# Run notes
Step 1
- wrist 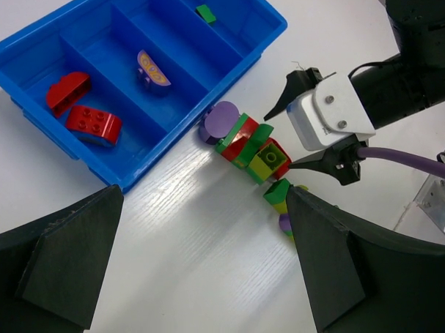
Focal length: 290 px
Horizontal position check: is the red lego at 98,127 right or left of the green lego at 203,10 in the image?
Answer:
left
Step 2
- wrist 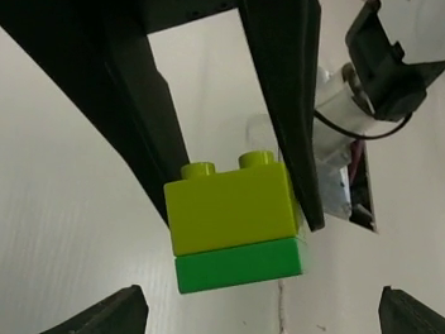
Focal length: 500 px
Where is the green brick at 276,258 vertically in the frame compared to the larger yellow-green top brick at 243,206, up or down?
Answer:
down
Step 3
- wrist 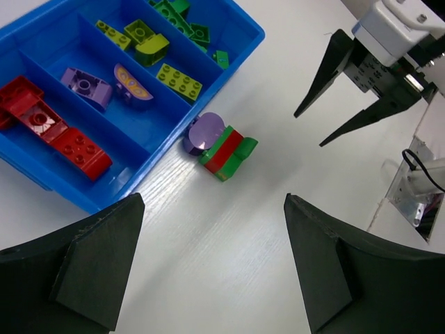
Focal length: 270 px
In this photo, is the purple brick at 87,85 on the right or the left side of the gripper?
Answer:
left
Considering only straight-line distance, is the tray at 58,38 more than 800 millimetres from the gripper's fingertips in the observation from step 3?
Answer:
No.
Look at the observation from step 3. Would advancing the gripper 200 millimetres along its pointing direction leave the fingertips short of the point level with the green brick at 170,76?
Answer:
Yes.
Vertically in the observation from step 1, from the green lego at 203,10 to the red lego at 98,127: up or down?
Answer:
down
